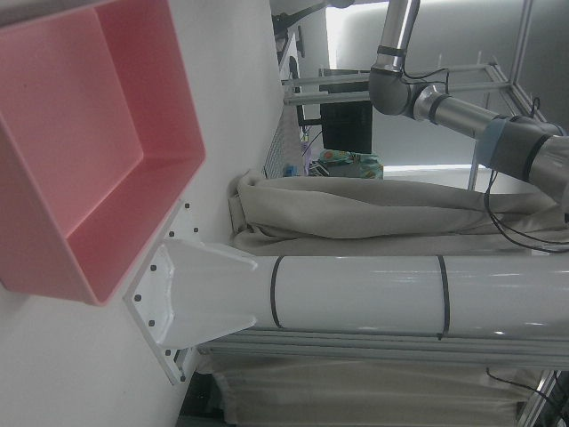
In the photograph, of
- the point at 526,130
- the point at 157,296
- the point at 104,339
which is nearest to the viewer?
the point at 104,339

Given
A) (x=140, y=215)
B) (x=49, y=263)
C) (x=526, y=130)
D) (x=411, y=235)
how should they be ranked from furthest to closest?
(x=411, y=235), (x=526, y=130), (x=140, y=215), (x=49, y=263)

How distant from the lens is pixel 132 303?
0.590 m

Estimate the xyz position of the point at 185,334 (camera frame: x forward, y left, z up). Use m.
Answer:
(0.659, 0.162, -0.198)

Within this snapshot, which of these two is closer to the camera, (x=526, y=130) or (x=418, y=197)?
(x=526, y=130)

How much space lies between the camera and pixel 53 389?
1.474 ft

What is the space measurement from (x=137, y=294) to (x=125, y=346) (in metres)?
0.075

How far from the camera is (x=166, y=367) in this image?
696 mm

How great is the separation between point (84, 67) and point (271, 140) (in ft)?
3.447

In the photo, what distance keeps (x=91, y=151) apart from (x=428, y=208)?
784 millimetres

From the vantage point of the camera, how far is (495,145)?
3.039 ft

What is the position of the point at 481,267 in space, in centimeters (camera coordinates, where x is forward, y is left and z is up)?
(61.6, -29.2, -8.4)

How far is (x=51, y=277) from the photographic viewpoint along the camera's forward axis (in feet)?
1.205

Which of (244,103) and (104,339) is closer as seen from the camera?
(104,339)

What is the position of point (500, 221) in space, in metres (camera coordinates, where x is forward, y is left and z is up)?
(1.009, -0.524, -0.023)

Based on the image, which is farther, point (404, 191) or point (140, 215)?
point (404, 191)

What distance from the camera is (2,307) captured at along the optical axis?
1.273 feet

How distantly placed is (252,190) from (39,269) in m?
0.666

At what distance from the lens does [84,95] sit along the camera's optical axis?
50.8 centimetres

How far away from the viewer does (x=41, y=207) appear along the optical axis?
1.033 feet

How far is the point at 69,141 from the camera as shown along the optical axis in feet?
1.583

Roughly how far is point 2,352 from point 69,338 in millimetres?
94

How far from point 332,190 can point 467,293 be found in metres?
0.527
